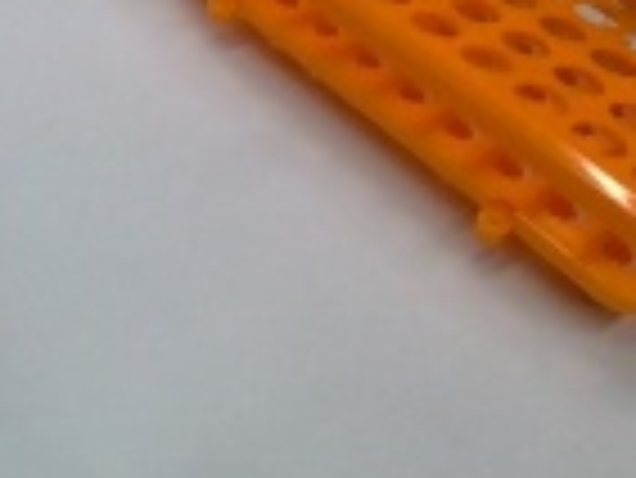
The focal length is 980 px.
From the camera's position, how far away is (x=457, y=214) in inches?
12.95

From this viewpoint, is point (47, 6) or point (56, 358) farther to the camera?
point (47, 6)

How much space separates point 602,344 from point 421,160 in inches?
3.24

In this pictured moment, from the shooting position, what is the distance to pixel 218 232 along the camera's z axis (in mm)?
300

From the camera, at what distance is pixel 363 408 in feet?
0.873

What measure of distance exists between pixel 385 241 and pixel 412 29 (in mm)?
69

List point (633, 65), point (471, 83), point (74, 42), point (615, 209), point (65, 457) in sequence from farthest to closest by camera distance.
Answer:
point (74, 42) > point (633, 65) > point (471, 83) > point (615, 209) > point (65, 457)

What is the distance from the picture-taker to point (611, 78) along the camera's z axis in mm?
319

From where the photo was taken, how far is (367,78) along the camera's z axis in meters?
0.337

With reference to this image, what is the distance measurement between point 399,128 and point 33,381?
0.474 feet

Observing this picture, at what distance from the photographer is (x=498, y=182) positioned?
31.1cm

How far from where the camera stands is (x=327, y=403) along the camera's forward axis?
0.264 m

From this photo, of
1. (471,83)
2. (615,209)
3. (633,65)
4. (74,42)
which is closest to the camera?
(615,209)

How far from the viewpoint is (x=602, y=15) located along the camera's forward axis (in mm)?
356

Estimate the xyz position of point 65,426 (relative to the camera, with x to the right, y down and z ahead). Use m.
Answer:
(-0.061, 0.045, 0.243)

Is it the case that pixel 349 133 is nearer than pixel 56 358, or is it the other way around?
pixel 56 358

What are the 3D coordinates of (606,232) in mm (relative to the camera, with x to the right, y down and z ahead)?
(89, -2, 302)

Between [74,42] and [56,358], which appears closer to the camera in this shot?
[56,358]

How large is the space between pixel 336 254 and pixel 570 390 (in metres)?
0.079

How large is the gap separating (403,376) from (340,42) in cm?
13.0

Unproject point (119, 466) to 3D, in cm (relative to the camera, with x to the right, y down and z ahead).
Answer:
(-4.7, 5.3, 23.8)

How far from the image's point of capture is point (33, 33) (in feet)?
1.156

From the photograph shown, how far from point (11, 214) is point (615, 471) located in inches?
7.22
